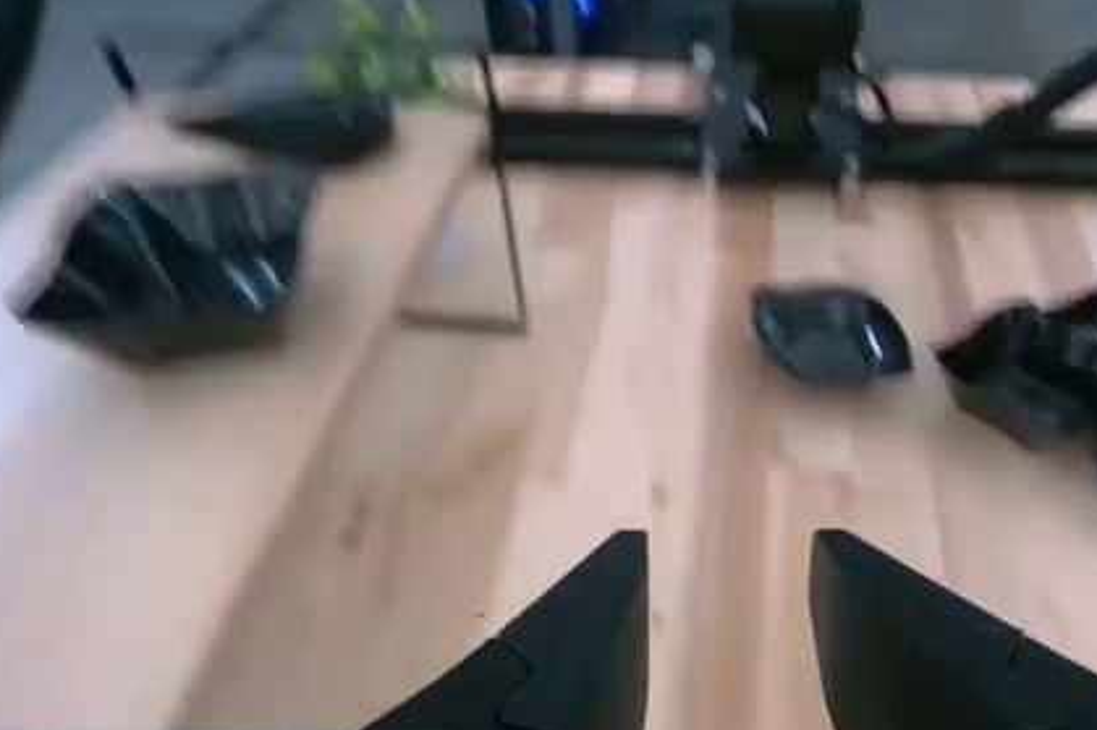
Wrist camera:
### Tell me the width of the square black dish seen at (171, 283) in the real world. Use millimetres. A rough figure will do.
88

